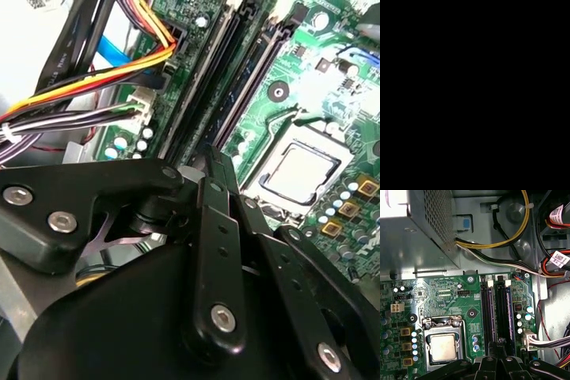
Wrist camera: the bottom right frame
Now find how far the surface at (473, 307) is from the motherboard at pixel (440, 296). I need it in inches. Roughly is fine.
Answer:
2
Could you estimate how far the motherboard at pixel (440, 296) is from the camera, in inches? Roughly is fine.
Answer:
8
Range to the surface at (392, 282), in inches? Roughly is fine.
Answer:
8
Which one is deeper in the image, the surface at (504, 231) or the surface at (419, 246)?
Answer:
surface at (504, 231)
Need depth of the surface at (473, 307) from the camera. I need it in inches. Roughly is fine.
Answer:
8
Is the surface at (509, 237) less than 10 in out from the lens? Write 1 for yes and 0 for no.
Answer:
1
